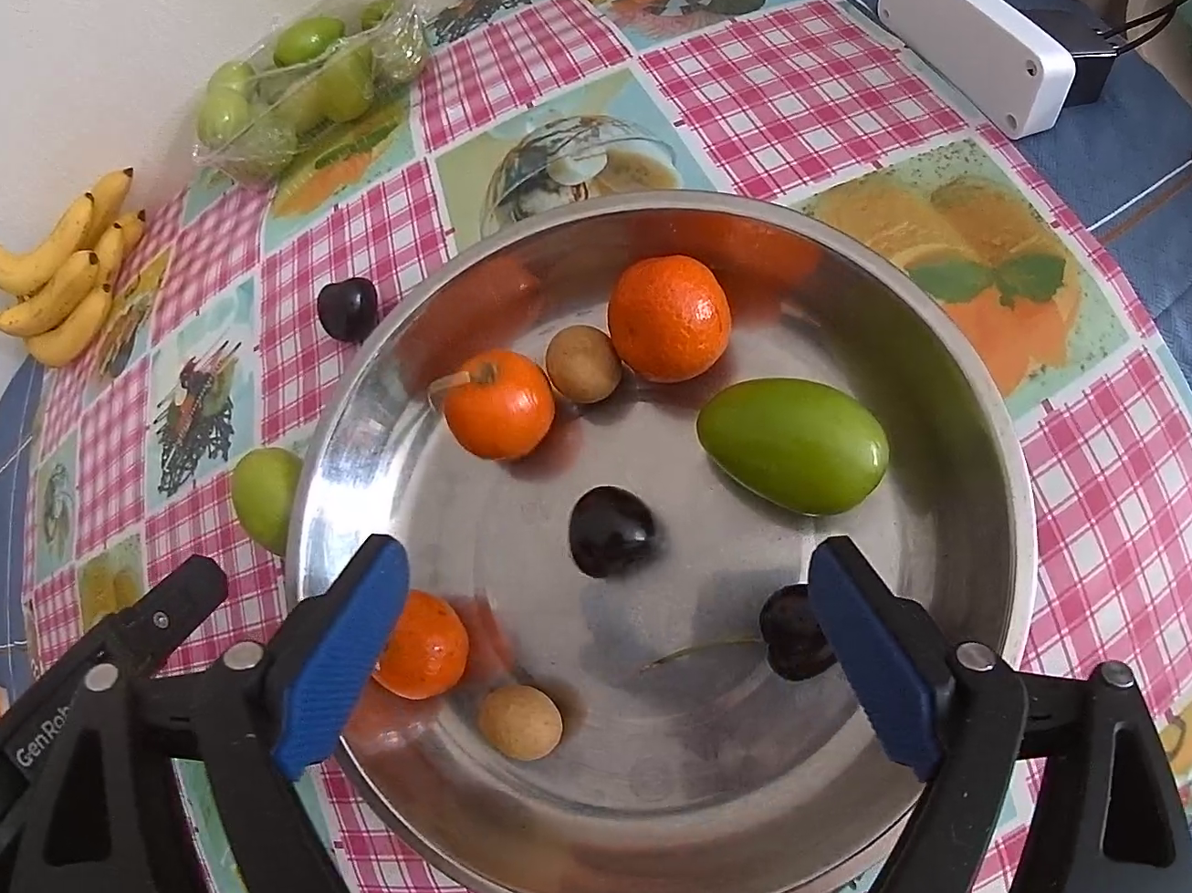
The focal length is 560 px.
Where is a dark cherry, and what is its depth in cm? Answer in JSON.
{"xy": [611, 528], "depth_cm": 15.7}
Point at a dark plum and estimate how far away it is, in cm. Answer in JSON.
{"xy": [799, 651], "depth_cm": 13.1}
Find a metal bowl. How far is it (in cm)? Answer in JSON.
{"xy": [702, 787], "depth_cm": 13.7}
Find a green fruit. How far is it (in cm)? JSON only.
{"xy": [799, 441], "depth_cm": 14.2}
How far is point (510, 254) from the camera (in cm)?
19.5
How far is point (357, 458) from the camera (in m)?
0.191
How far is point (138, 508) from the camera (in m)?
0.252
